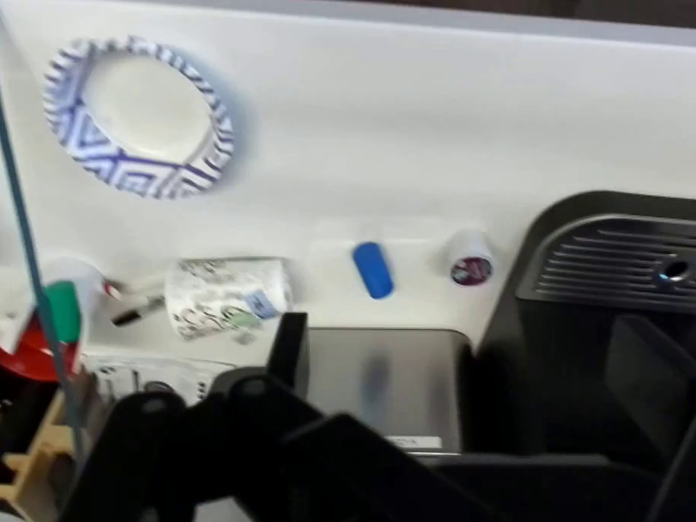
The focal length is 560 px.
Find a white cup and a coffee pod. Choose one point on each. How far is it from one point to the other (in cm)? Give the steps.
White cup: at (228, 296), depth ≈ 56.0 cm
Coffee pod: at (470, 257), depth ≈ 53.1 cm
Offset across the image ≈ 24.0 cm
Depth offset = 56.0 - 53.1 = 2.9 cm
Total distance = √(offset across the image² + depth offset²) = √(24.0² + 2.9²) = 24.2 cm
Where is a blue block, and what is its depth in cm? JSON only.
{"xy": [373, 270], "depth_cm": 57.4}
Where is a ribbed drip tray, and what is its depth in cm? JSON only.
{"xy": [613, 259], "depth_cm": 52.9}
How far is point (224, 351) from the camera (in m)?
0.74
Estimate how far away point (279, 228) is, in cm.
57.5
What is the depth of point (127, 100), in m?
0.48
